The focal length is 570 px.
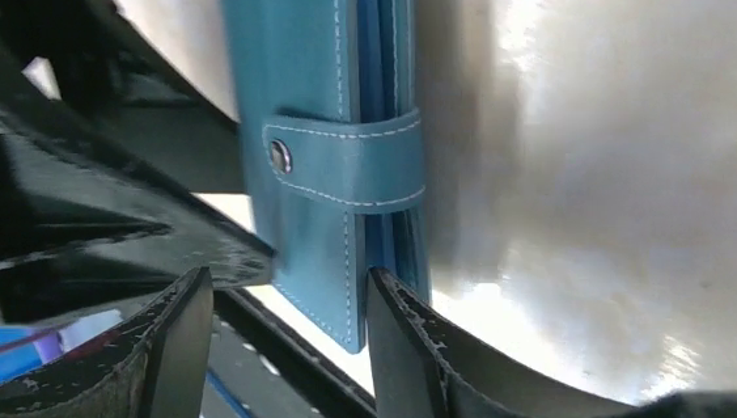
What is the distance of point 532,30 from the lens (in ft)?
0.39

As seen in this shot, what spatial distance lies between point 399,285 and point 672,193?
0.184 ft

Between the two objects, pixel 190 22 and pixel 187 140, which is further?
pixel 190 22

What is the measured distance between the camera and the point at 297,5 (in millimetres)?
132

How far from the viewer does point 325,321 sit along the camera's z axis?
0.16m

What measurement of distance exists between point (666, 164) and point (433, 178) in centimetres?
5.8

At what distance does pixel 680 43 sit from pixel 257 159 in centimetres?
11.2

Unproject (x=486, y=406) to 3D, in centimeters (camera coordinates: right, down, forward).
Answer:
(1.3, 2.2, 6.6)

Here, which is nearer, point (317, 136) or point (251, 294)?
point (317, 136)

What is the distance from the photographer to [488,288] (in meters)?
0.16

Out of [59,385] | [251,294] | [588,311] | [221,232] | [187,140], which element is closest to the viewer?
[59,385]

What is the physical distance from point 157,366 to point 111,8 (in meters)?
0.14

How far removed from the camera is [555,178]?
13.0 cm

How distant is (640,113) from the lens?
4.38 inches

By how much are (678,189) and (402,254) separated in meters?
0.06

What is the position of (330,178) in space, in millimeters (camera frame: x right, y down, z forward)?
(-10, -7, 139)

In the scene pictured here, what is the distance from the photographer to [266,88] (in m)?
0.15

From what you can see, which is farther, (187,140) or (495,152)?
(187,140)

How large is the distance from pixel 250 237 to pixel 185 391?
67 millimetres

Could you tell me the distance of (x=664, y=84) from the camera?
0.349ft

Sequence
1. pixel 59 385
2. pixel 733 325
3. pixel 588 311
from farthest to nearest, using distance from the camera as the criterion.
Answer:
pixel 588 311 > pixel 733 325 > pixel 59 385

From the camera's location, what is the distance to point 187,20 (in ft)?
0.73

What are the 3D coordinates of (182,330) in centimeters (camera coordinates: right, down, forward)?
(-3.5, 2.3, 10.2)
